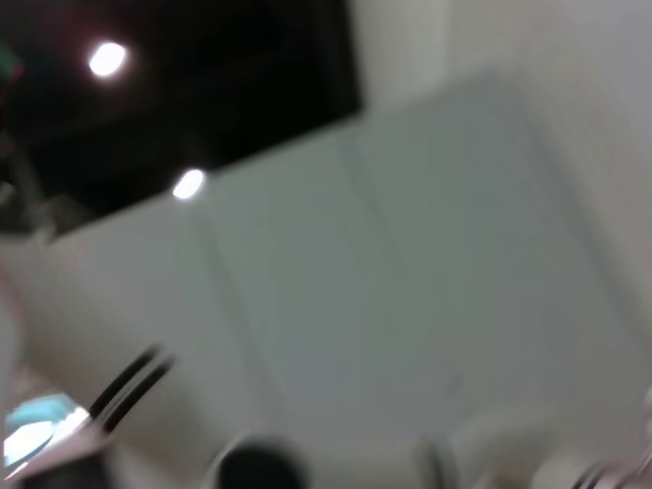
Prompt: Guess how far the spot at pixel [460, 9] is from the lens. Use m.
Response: 1.54m.

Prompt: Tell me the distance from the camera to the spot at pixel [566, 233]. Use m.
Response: 1.36m.

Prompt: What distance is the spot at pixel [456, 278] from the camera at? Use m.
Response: 1.38m.

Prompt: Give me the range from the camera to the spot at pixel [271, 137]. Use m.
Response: 3.96m.

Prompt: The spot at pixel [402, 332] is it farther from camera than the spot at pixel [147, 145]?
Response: No.

